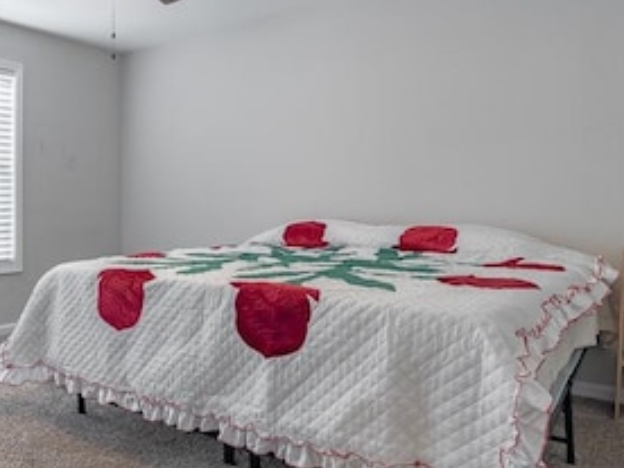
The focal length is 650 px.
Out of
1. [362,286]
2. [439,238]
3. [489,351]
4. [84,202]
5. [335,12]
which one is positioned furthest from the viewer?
[84,202]

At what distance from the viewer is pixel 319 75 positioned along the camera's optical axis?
4.37 metres

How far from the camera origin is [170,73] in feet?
16.5

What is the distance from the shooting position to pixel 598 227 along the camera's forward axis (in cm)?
360

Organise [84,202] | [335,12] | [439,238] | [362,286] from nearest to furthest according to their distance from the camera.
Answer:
[362,286] → [439,238] → [335,12] → [84,202]

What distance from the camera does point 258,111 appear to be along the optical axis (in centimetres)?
465

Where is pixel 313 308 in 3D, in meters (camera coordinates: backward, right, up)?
(-2.12, -0.01, -0.23)

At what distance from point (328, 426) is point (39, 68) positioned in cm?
375

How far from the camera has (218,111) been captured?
190 inches

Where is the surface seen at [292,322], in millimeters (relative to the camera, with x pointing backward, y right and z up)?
(-2141, -77, -277)

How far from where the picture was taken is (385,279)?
2554 mm

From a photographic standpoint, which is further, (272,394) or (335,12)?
(335,12)

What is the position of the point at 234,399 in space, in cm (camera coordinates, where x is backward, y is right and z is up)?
(-226, -28, -56)

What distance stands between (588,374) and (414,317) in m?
2.05

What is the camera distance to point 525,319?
6.76 feet

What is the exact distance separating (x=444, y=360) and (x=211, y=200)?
326cm

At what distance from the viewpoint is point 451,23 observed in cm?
390

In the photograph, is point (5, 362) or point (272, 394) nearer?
point (272, 394)

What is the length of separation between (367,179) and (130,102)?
2.28m

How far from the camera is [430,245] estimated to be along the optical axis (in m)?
3.62

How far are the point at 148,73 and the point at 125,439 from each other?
338 centimetres

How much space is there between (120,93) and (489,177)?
3089mm

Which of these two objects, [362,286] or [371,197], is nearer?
[362,286]
